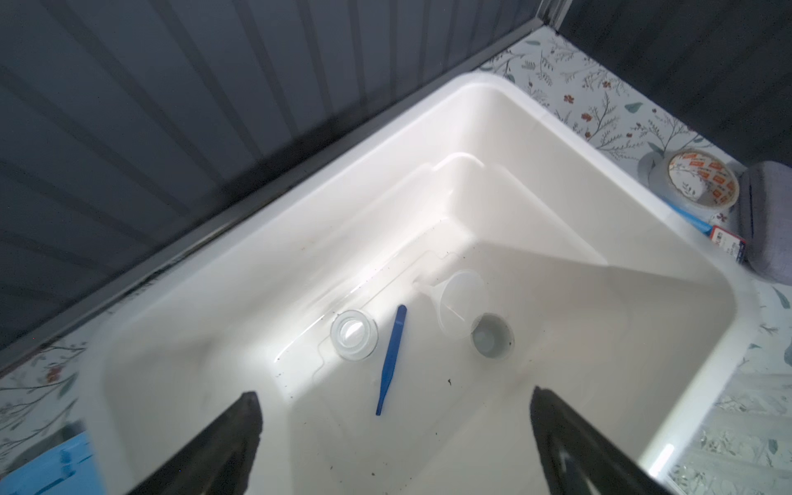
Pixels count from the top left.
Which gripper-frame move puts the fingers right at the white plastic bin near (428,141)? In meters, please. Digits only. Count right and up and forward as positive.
+0.030, +0.057, +0.185
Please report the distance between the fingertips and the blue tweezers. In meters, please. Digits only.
0.218
